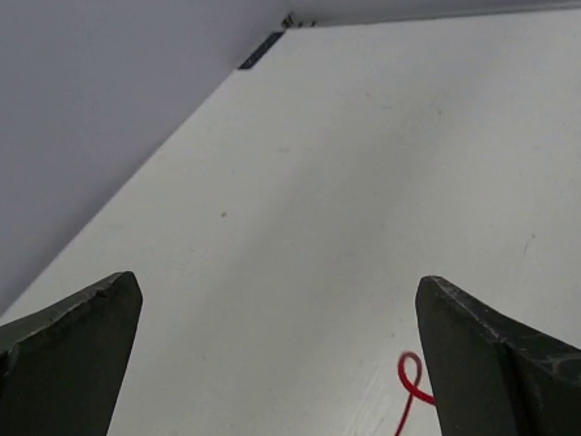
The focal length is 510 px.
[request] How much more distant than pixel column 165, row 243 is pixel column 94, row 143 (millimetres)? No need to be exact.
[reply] 95 millimeters
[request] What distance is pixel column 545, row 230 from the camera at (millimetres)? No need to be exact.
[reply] 409 millimeters
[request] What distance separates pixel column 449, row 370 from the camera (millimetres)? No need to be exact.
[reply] 118 millimeters
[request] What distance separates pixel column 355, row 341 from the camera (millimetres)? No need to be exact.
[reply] 410 millimeters
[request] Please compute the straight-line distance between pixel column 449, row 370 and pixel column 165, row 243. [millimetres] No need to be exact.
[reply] 517 millimeters
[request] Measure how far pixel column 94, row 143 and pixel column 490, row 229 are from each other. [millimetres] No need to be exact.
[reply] 524 millimeters
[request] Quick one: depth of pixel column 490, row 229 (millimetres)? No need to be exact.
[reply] 432 millimeters
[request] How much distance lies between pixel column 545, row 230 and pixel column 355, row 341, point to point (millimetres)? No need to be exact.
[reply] 178 millimeters
